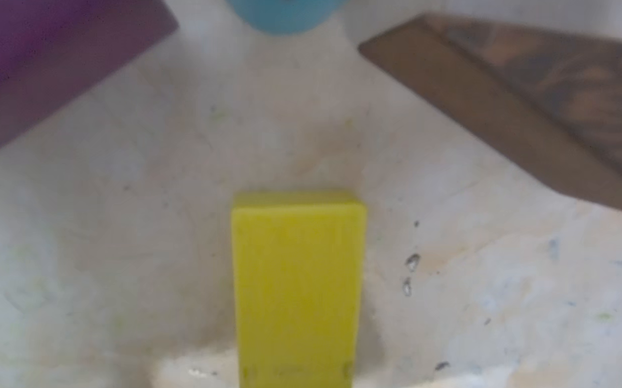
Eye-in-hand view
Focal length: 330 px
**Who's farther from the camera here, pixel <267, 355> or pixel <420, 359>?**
Pixel <420, 359>.

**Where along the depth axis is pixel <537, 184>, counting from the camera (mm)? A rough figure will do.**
~93 mm.

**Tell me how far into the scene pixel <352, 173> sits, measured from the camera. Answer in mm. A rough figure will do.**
~81 mm.

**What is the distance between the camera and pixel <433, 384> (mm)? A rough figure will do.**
~104 mm.

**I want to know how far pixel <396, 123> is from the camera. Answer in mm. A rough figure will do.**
~81 mm.

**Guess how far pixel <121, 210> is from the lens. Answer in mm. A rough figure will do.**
~71 mm.

